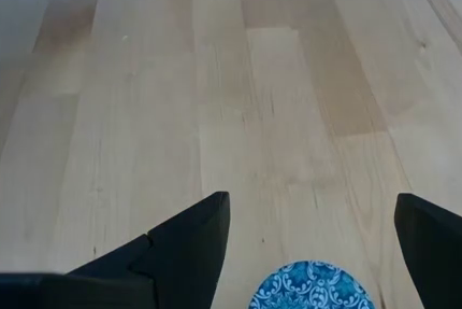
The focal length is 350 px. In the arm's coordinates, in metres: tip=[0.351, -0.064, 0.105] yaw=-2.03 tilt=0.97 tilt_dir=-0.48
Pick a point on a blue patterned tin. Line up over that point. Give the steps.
Blue patterned tin: pixel (308, 299)
Spot straight below the gripper: (296, 275)
Offset right in the picture: about 0.006 m
Offset up in the picture: about -0.012 m
Picture right, in the arm's axes = (cos(yaw), sin(yaw)) = (cos(-2.03), sin(-2.03)) = (-0.443, -0.896)
Picture up, in the arm's axes = (-sin(yaw), cos(yaw)) = (0.896, -0.443)
Move = offset right * picture right + offset up * picture up = 0.006 * (-0.443, -0.896) + (-0.012) * (0.896, -0.443) = (-0.013, 0.000) m
Target = tip + move = (0.351, -0.064) + (-0.013, 0.000) = (0.338, -0.064) m
Distance to move = sqrt((-0.013)^2 + 0.000^2) = 0.013 m
Lined up to begin with (within 0.02 m)? 0.013 < 0.02, so yes
